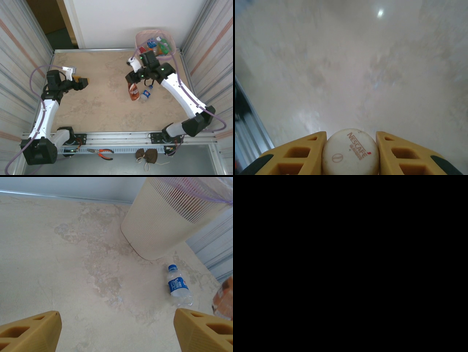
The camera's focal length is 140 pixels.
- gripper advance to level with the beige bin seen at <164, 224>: 0.348 meters
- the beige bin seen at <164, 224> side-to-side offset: right: 0.138 meters
